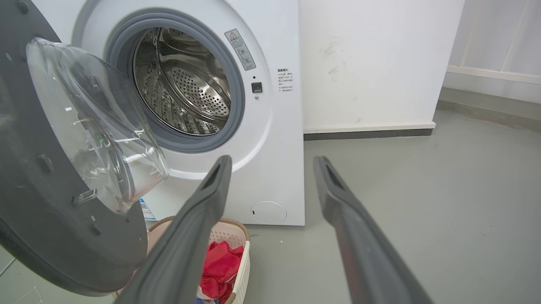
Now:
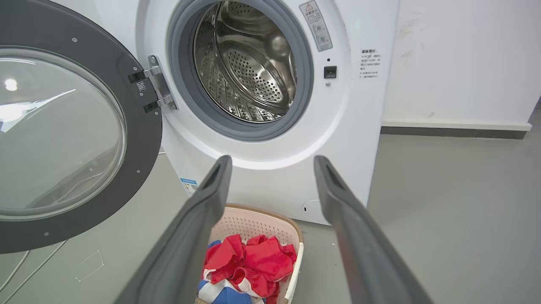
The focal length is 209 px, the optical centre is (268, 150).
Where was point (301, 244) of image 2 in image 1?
[246, 243]
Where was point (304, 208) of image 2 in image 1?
[252, 212]
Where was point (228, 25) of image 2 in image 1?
[170, 46]
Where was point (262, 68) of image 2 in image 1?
[207, 85]
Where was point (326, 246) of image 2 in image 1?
[275, 244]
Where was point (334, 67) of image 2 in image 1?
[260, 83]
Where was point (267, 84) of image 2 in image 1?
[213, 100]
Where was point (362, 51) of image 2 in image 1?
[278, 70]
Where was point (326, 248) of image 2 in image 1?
[276, 247]
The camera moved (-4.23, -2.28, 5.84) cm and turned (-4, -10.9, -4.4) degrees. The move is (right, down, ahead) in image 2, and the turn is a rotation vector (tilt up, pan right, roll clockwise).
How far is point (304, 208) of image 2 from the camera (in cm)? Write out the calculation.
In image 1: (252, 212)
Lens distortion: small
Corrected for the turn = (252, 212) rotated by (4, 10.9, 4.4) degrees = (288, 197)
Parallax in x = 288 − 304 = -16 px
Pixels from centre = 288 − 268 = 20 px
Depth = (focal length × move right − pixels from centre × move ahead) ÷ parallax = (209 × (-4.23) − 20 × 5.84) ÷ (-16) = (-884.07 − 116.8) ÷ (-16) = -1000.87 ÷ (-16) = 62.6 cm
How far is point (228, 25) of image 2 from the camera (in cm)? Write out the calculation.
In image 1: (170, 46)
Lens distortion: small
Corrected for the turn = (170, 46) rotated by (4, 10.9, 4.4) degrees = (221, 29)
Parallax in x = 221 − 228 = -7 px, too small to triangulate
Depth ≈ 76.9 cm
